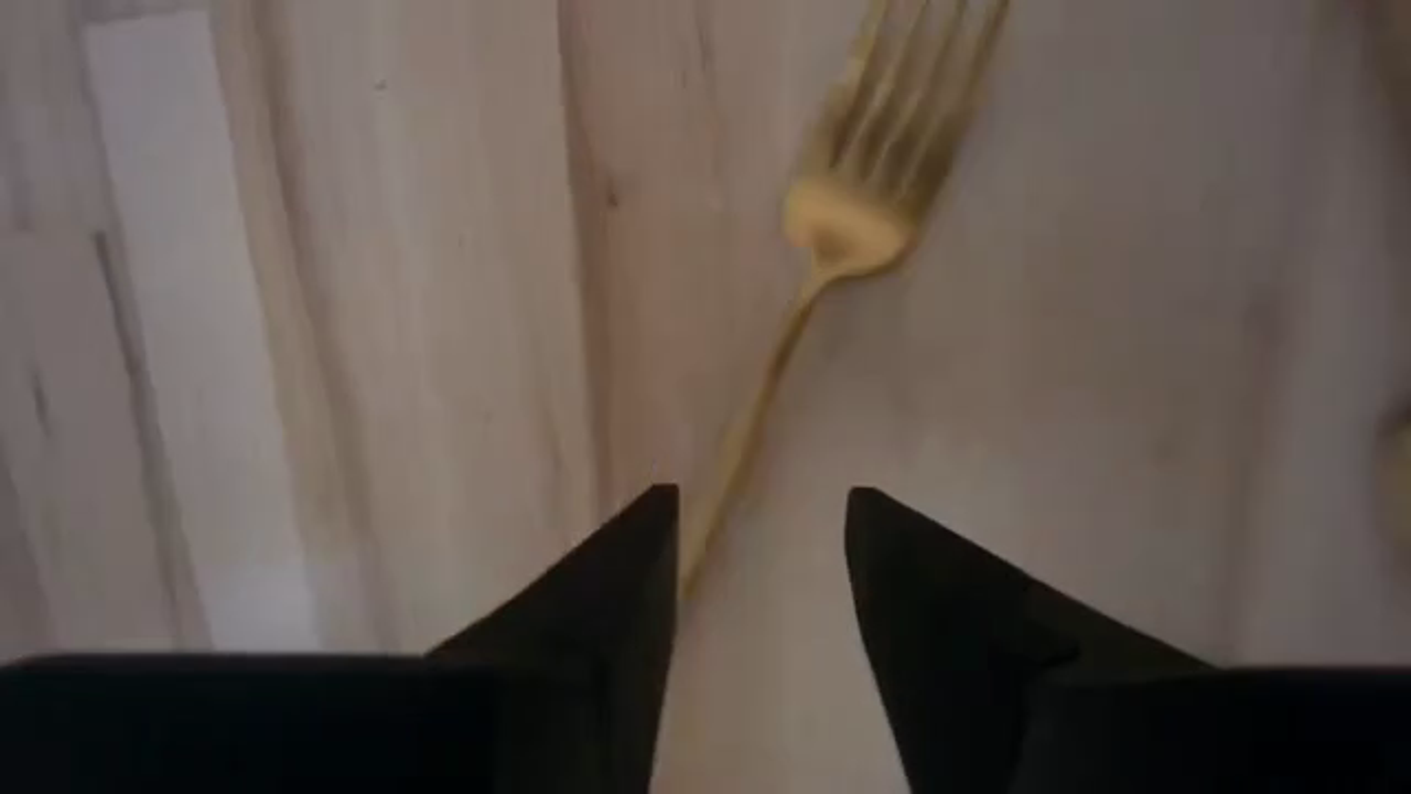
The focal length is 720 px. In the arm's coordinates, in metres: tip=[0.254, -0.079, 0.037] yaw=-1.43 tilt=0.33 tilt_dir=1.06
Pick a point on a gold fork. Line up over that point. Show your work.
Gold fork: at (849, 201)
Going straight down, the gripper lands at: (817, 454)
Offset right in the image ~ 0.006 m
Offset up in the image ~ 0.054 m
Image right, in the arm's axes = (cos(yaw), sin(yaw)) = (cos(-1.43), sin(-1.43)) = (0.140, -0.990)
Image up, in the arm's axes = (-sin(yaw), cos(yaw)) = (0.990, 0.140)
Move = offset right * image right + offset up * image up = 0.006 * (0.140, -0.990) + 0.054 * (0.990, 0.140) = (0.054, 0.002) m
Goal = tip + move = (0.254, -0.079) + (0.054, 0.002) = (0.308, -0.077) m
Distance to move = sqrt(0.054**2 + 0.002**2) = 0.054 m
Lined up to begin with (within 0.02 m)? 0.054 >= 0.02, so no
